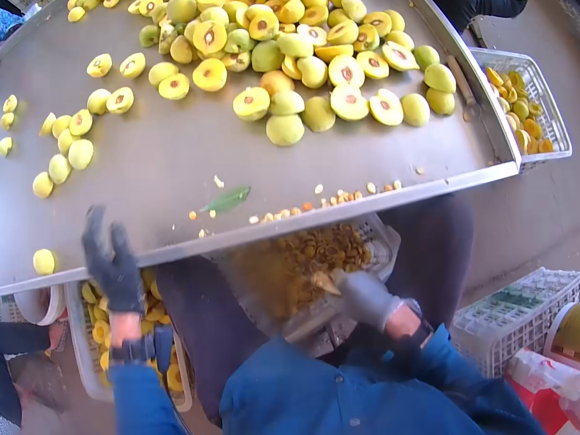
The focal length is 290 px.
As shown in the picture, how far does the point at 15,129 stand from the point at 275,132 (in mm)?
835

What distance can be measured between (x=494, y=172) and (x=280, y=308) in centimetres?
59.5

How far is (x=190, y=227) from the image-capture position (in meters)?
0.479

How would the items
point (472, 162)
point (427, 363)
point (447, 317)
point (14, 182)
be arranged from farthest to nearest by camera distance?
point (14, 182), point (472, 162), point (447, 317), point (427, 363)

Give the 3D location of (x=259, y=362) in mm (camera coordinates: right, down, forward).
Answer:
(-45, 240, 440)

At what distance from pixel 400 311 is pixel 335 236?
382 millimetres

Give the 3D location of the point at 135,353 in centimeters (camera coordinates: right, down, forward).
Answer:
(-19.9, 18.0, 31.3)

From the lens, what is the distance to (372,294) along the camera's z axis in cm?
41.4

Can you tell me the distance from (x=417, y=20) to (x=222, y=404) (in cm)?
90.1

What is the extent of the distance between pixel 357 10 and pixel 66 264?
84.3 cm

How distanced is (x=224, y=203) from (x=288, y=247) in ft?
1.046

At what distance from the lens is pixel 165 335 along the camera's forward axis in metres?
0.361

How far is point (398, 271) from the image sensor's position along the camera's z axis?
463 millimetres

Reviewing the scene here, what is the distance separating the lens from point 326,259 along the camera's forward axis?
2.432ft

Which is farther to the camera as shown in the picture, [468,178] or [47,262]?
[47,262]

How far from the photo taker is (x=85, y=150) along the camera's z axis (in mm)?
507

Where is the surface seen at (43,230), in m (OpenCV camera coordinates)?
(-0.585, 0.025, 0.514)

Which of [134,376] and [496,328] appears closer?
[134,376]

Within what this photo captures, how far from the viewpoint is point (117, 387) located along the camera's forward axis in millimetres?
287

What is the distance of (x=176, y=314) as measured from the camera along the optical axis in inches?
19.03

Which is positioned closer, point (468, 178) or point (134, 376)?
point (134, 376)

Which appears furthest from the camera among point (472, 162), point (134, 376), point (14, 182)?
point (14, 182)

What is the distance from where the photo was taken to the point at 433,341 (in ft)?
1.158
